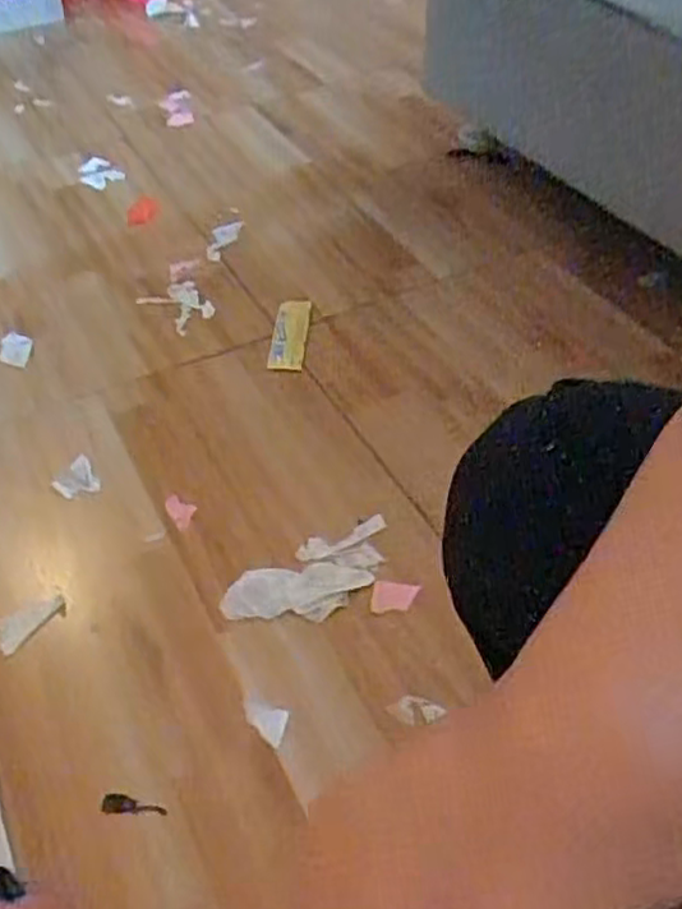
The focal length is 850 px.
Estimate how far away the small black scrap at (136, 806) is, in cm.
61.1
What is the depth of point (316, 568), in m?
0.751
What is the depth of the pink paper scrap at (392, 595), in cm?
73.4
